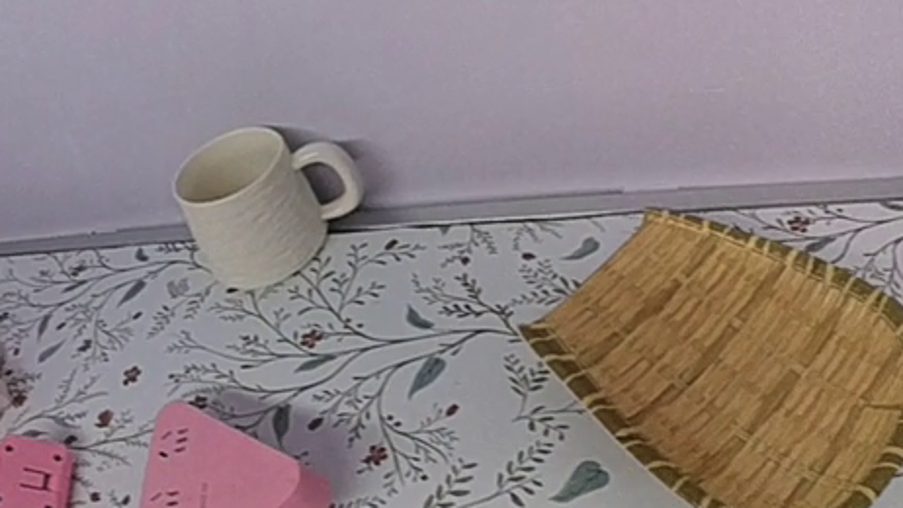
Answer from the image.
Between the cream mug and the pink socket block at column 30, row 477, which is wider in real life? cream mug
Which direction in the image, down or up, should the pink socket block at column 30, row 477 be moved toward the cream mug? up
Reply with right or left: which side of the cream mug is the pink socket block at column 30, row 477 on in the image? left
